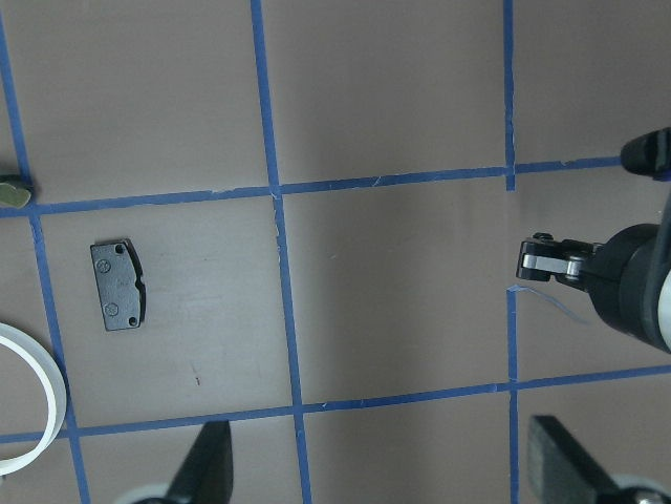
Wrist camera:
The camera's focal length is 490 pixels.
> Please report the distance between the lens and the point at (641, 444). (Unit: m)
Roughly 0.57m.
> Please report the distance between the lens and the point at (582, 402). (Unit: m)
Roughly 0.55m.
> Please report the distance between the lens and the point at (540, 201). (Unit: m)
Roughly 0.51m.
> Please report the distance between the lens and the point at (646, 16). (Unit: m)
Roughly 0.49m.
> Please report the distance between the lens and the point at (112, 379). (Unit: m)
Roughly 0.51m.
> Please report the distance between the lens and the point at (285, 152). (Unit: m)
Roughly 0.49m.
